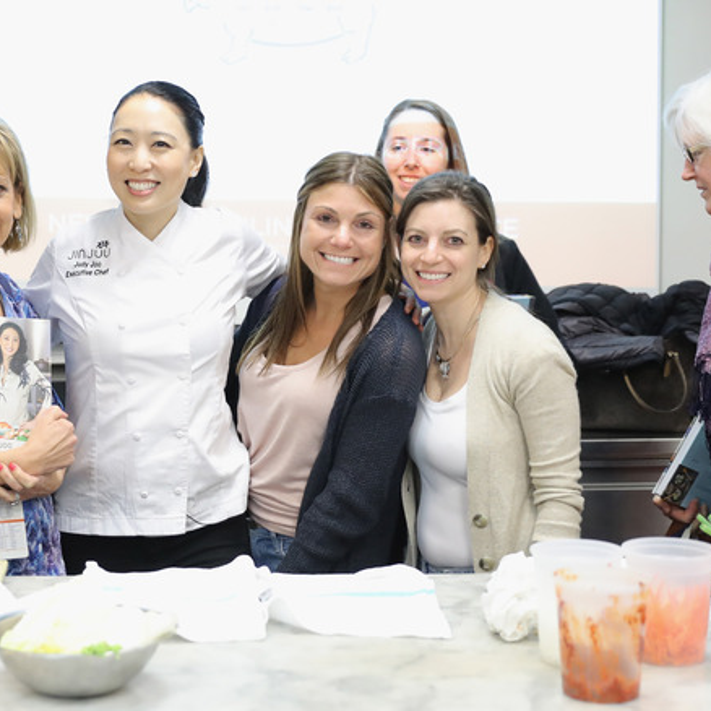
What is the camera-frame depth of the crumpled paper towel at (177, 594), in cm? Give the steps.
Edge pixels: (74, 580), (269, 573)
True size parallel to the image plane ≈ 25.9 cm
Apparent size = √((269 − 74)² + (580 − 573)²) = 195 px
Focal length ≈ 1110 px
Distance from the camera = focal length × true size ÷ apparent size = 1110 × 25.9 ÷ 195 = 147.4 cm
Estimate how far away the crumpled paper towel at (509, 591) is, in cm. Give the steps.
Edge pixels: (509, 554), (513, 642)
True size parallel to the image plane ≈ 10.9 cm
Apparent size = √((513 − 509)² + (642 − 554)²) = 88 px
Distance from the camera = focal length × true size ÷ apparent size = 1110 × 10.9 ÷ 88 = 137.5 cm
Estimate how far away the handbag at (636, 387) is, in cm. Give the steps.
Edge pixels: (577, 387), (694, 387)
True size parallel to the image plane ≈ 34.0 cm
Apparent size = 694 − 577 = 117 px
Distance from the camera = focal length × true size ÷ apparent size = 1110 × 34.0 ÷ 117 = 322.6 cm
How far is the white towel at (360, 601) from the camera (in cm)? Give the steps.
Edge pixels: (269, 601), (439, 601)
True size parallel to the image plane ≈ 22.5 cm
Apparent size = 439 − 269 = 170 px
Distance from the camera = focal length × true size ÷ apparent size = 1110 × 22.5 ÷ 170 = 146.9 cm
